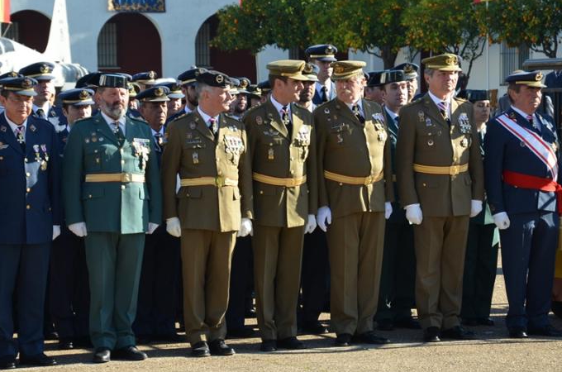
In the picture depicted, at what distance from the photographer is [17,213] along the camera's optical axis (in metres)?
7.16

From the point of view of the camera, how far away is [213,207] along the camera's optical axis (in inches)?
294

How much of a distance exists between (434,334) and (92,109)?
3445 mm

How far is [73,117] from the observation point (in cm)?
860

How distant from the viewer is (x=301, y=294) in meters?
9.19

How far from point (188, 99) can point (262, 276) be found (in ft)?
6.04

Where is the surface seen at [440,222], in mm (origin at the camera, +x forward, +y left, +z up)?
(8097, -1102, -255)

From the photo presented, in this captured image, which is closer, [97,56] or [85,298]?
[85,298]

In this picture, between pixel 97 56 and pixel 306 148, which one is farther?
pixel 97 56

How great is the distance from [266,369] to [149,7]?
30440 millimetres

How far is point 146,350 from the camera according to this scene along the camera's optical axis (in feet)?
25.6

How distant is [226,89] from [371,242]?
1.46 m

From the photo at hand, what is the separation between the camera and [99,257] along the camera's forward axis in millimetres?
7379

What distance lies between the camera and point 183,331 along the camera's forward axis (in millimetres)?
8688

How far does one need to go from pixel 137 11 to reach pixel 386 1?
33.1ft

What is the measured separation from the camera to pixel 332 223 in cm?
797

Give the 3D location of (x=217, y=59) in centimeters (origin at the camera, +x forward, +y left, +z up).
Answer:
(3881, 211, 420)

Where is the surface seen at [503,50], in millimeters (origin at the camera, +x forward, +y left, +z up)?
(31573, -6021, 3653)

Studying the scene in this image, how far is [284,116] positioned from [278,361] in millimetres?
1655

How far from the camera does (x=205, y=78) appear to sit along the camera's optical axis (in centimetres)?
759

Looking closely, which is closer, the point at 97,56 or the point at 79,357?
the point at 79,357
